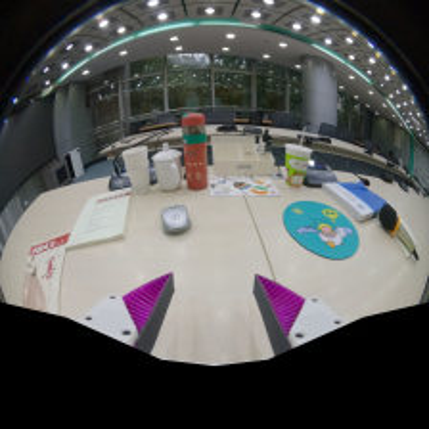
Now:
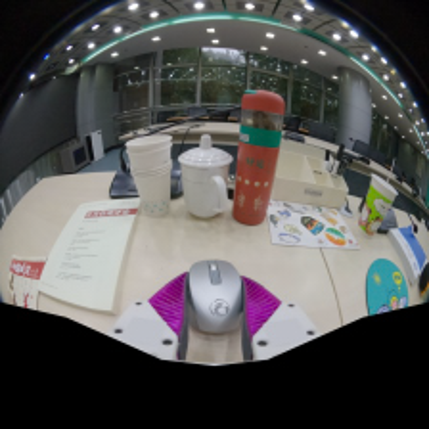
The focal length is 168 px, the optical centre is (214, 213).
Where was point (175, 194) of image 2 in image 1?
[152, 181]
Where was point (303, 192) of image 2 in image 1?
[236, 167]
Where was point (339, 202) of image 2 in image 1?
[269, 170]
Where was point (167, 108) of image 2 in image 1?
[138, 118]
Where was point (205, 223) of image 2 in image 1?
[172, 193]
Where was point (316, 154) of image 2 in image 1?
[248, 140]
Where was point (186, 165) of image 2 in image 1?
[156, 161]
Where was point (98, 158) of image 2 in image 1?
[78, 175]
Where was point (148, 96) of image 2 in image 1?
[119, 109]
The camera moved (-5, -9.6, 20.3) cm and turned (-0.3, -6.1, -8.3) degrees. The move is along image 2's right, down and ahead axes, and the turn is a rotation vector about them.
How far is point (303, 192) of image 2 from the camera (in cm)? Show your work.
In image 1: (236, 167)
Lens distortion: too large to triangulate
Estimated depth: about 35.0 cm
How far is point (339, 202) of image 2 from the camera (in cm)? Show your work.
In image 1: (269, 170)
Lens distortion: too large to triangulate
Estimated depth: about 34.9 cm
